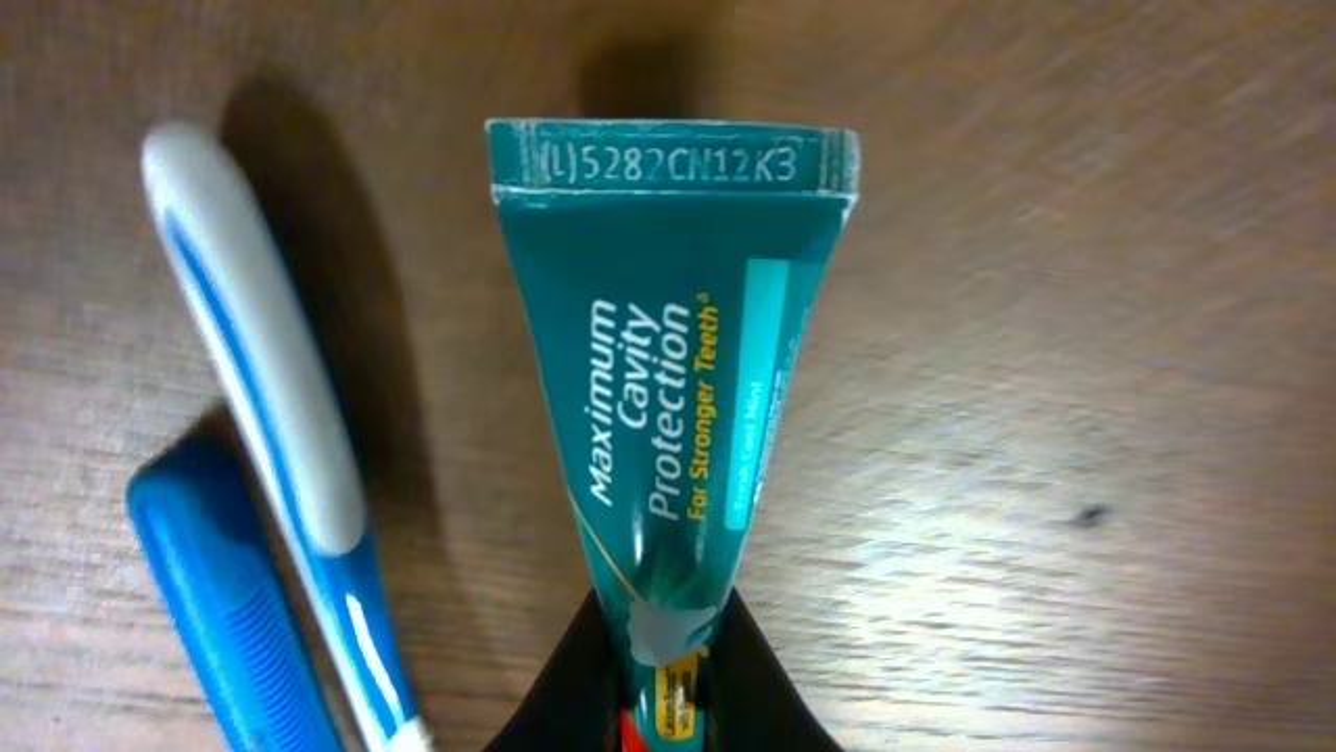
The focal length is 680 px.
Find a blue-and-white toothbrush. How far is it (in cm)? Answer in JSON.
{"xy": [234, 280], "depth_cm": 6.8}
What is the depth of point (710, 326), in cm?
6.0
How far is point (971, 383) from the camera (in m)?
0.09
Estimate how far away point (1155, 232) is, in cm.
8.2
